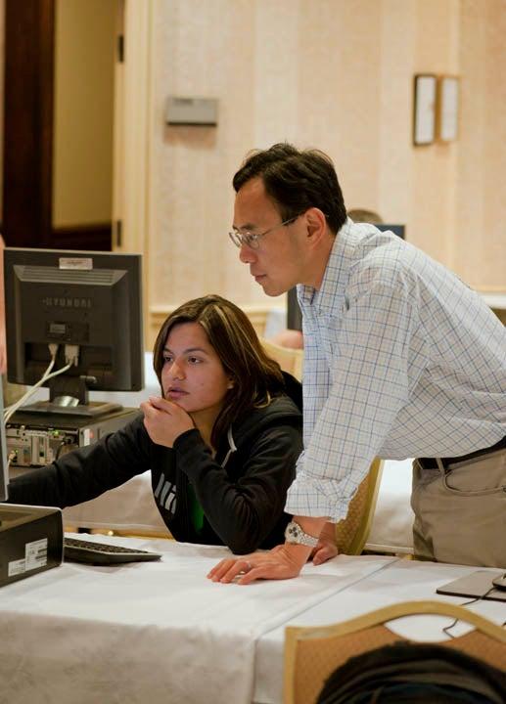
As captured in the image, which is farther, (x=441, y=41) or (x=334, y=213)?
(x=441, y=41)

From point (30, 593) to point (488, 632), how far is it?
1258mm

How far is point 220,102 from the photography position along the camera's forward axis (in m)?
11.0

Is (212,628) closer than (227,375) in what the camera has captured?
Yes

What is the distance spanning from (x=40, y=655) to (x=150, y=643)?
0.23 metres

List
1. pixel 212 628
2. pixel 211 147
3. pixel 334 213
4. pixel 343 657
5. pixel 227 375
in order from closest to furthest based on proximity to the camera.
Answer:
pixel 343 657 → pixel 212 628 → pixel 334 213 → pixel 227 375 → pixel 211 147

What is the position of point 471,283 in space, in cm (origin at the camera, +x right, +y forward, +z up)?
(146, 1321, 46)

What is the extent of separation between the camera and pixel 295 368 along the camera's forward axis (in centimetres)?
733

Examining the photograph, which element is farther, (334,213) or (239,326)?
(239,326)

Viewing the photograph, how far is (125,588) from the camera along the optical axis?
12.1 feet

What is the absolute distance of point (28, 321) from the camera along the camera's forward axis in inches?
229

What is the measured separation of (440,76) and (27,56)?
2.92 meters

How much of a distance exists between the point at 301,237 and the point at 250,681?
1019 mm

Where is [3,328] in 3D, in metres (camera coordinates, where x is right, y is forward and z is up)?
(-0.80, 6.31, 0.08)

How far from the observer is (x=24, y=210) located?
1366cm

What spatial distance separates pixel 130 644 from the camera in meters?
3.28

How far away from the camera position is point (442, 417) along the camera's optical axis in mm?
3824

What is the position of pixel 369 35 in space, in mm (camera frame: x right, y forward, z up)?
(687, 11675, 1867)

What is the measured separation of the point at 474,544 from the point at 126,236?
22.8 feet

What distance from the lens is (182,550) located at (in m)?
4.23

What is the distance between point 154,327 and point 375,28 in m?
2.35

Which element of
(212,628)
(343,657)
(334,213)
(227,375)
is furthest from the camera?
(227,375)

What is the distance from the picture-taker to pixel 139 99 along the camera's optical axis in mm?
10697
